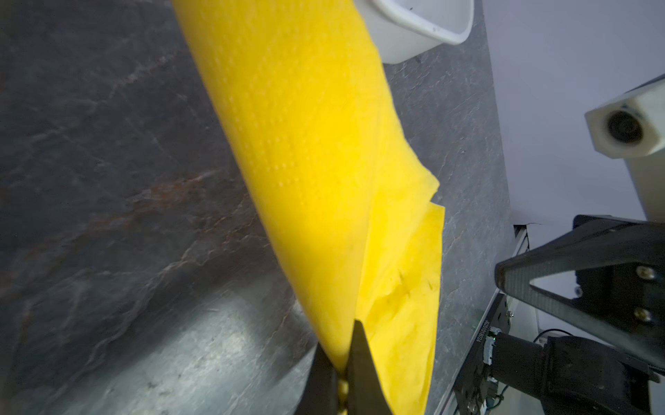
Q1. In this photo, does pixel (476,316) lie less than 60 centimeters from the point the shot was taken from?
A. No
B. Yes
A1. B

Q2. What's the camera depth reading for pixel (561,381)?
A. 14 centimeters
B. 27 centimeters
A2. B

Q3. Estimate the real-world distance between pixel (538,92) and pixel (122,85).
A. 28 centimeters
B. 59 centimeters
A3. B

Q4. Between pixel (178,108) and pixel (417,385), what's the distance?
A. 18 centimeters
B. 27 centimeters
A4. A

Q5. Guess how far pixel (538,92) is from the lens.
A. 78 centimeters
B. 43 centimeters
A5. B

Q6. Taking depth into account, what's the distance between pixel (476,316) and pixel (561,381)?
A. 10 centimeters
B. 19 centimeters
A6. A

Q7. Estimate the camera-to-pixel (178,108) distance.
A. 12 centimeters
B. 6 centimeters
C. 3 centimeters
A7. A

